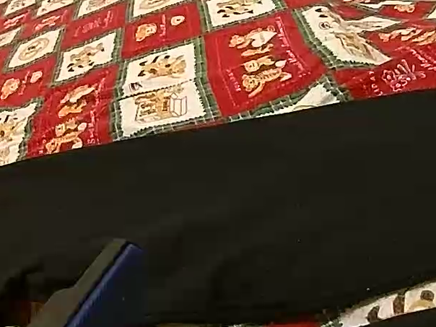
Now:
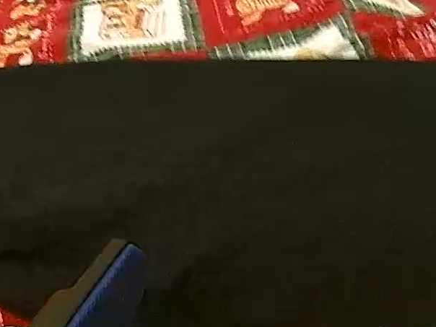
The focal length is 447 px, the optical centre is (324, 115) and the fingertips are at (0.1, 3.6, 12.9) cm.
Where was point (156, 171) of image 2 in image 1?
[190, 206]
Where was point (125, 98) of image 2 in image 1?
[161, 161]
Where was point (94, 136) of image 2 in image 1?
[140, 191]
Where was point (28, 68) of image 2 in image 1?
[78, 150]
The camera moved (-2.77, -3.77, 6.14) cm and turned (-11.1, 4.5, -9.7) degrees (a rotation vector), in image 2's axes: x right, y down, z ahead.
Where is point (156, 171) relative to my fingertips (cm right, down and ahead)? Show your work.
In image 1: (190, 206)
Lens distortion: large, but it has little effect on this depth
With the camera's turn undone = (190, 206) rotated by (11.1, -4.5, 9.7) degrees = (147, 93)
Disparity in y = 93 - 171 = -78 px
Pixels from centre = 93 - 115 = -22 px
Depth = (focal length × move down - pixels from centre × move ahead) / disparity = (447 × (-3.77) - (-22) × 6.14) / (-78) = (-1685.19 - (-135.08)) / (-78) = -1550.11 / (-78) = 19.9 cm
Right of the camera ≈ -8.0 cm
Down from the camera ≈ 2.7 cm
From the fingertips = (right, down, depth) - fingertips = (-8.0, 2.7, 19.9) - (0.1, 3.6, 12.9) = (-8.1, -0.9, 7.0) cm
Between the fingers? no
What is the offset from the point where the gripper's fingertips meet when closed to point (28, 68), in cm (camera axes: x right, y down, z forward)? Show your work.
In image 1: (78, 150)
Lens distortion: too large to triangulate
Depth ≈ 25.2 cm
Right of the camera ≈ -20.0 cm
Down from the camera ≈ -3.2 cm
From the fingertips = (right, down, depth) - fingertips = (-20.0, -3.2, 25.2) - (0.1, 3.6, 12.9) = (-20.1, -6.8, 12.3) cm
Between the fingers? no
